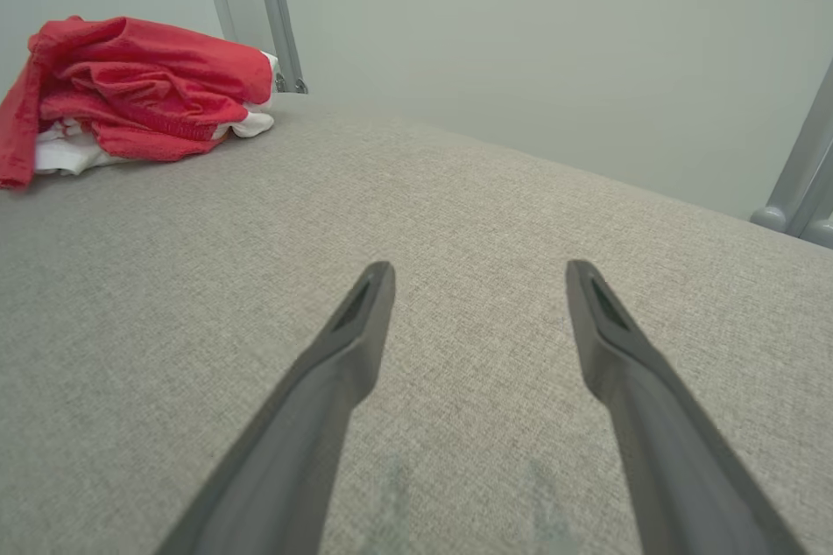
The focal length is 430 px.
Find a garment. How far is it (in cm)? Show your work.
Location: (124, 92)
Edges: (92, 21), (118, 162)
Size in pixels = √((118 − 92)² + (162 − 21)²) = 143 px
Physical size ≈ 10.6 cm
Distance from the camera = focal length × physical size / size in pixels = 430 × 10.6 / 143 = 31.9 cm
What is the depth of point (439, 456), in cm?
15.5
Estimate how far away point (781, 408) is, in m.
0.170
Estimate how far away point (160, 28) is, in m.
0.341
